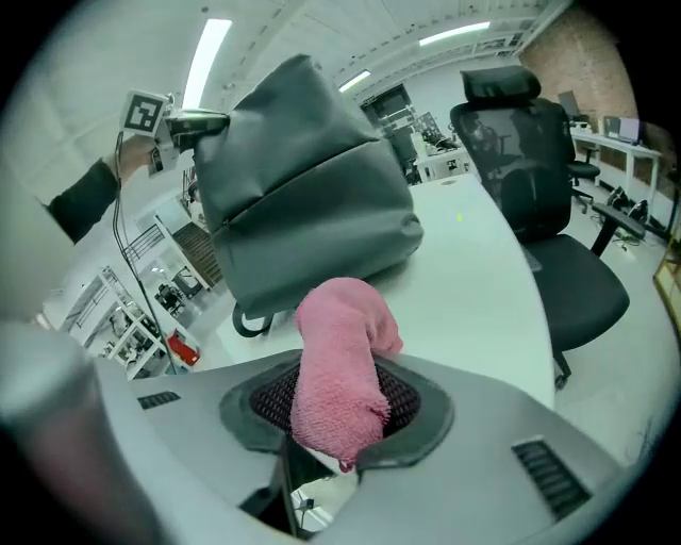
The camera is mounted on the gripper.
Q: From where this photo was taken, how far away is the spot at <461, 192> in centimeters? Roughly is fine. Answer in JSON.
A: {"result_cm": 37}
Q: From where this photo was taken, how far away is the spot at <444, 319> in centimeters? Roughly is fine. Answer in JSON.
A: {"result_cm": 15}
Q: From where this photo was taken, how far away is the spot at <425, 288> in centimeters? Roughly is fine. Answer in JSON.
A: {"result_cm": 20}
